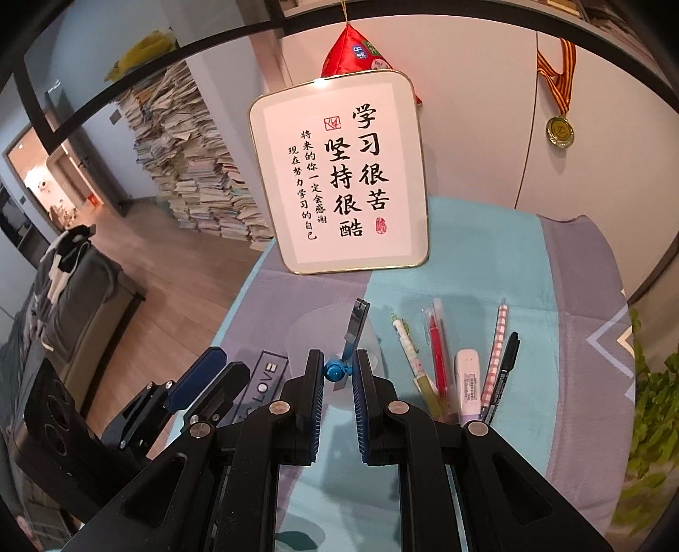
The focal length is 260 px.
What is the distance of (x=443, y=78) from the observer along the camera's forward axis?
340 mm

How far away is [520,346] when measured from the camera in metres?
0.24

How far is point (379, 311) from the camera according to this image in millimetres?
303

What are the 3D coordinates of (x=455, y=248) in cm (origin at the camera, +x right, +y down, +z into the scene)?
(16.0, -5.7, 32.8)

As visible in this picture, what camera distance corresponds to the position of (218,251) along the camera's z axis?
1275 mm

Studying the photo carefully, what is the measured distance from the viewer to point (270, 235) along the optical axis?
1103mm

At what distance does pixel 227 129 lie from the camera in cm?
57.4

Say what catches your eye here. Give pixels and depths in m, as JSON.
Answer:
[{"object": "black marker", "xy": [506, 360], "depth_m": 0.229}, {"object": "blue pen", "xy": [339, 368], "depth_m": 0.121}, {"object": "red pen", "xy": [437, 357], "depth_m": 0.245}]

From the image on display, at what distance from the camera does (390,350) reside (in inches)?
10.83

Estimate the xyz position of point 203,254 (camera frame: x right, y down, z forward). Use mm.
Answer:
(-742, -196, 1299)

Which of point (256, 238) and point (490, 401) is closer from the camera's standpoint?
point (490, 401)

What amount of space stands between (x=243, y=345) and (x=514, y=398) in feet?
1.07

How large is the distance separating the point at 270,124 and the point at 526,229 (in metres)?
0.39

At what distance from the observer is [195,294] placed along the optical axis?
1141mm

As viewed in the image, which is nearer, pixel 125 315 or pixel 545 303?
pixel 545 303

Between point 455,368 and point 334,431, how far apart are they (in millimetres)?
137

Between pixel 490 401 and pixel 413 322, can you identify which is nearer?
pixel 490 401

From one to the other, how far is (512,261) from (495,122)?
12.14 inches
